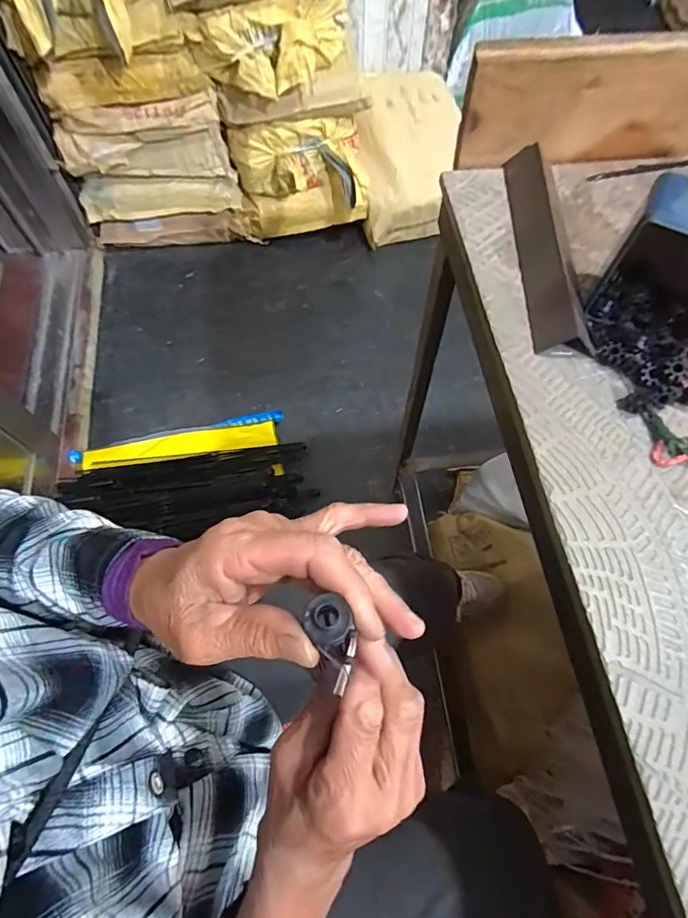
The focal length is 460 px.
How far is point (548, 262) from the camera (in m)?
0.400
